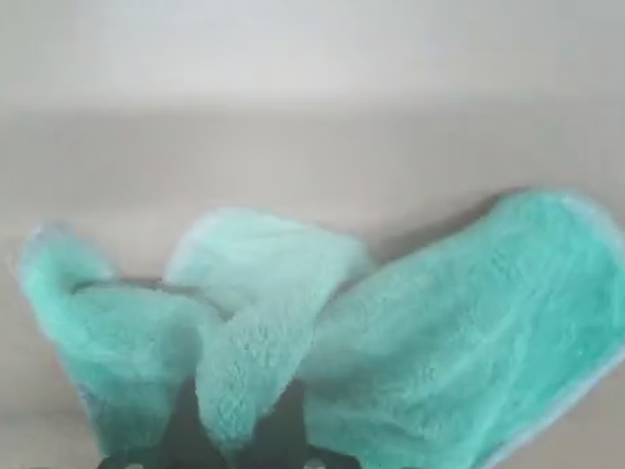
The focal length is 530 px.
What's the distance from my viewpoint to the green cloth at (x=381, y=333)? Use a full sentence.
The camera depth at the green cloth at (x=381, y=333) is 15.1 centimeters.
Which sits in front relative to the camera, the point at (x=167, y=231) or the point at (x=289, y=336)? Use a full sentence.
The point at (x=167, y=231) and the point at (x=289, y=336) differ in depth, and the closer of them is the point at (x=289, y=336).
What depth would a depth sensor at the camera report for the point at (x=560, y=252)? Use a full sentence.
The distance between the lens and the point at (x=560, y=252) is 16.5 centimeters.
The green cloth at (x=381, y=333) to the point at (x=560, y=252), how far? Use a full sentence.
The 3D distance between the green cloth at (x=381, y=333) and the point at (x=560, y=252) comes to 6.1 centimeters.
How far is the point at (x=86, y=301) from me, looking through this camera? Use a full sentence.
Along the camera's viewing axis, the point at (x=86, y=301) is 14.5 centimeters out.
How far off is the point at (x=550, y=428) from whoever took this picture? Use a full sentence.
The point at (x=550, y=428) sits 19.3 centimeters from the camera.
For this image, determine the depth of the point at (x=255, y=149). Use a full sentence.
The camera is separated from the point at (x=255, y=149) by 15.3 centimeters.
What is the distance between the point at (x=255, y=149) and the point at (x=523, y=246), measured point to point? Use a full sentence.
The estimated distance from the point at (x=523, y=246) to the point at (x=255, y=149) is 8.4 centimeters.
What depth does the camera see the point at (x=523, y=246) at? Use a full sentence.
Looking through the camera, the point at (x=523, y=246) is about 16.0 centimeters away.
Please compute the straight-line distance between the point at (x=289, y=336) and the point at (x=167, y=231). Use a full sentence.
The actual distance between the point at (x=289, y=336) and the point at (x=167, y=231) is close to 5.3 centimeters.
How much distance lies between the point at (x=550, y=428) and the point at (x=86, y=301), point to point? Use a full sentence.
The straight-line distance between the point at (x=550, y=428) and the point at (x=86, y=301) is 16.5 centimeters.
